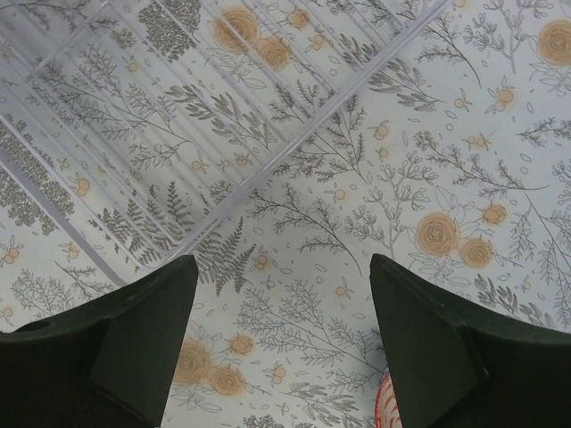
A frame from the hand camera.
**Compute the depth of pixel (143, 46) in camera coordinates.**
12.6 in.

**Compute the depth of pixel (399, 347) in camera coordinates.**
4.5 in.

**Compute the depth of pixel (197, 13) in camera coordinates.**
12.5 in.

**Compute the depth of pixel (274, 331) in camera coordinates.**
13.0 in.

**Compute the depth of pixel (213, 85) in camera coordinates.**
12.6 in.

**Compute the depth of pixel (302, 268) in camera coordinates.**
12.9 in.

